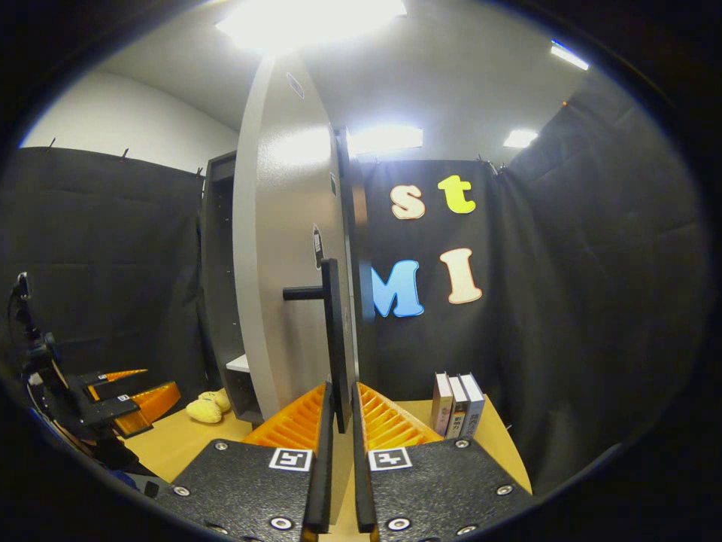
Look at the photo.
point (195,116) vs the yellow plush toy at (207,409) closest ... the yellow plush toy at (207,409)
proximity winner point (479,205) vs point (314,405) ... point (314,405)
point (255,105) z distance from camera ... 12 cm
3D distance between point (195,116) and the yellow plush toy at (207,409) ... 242 cm
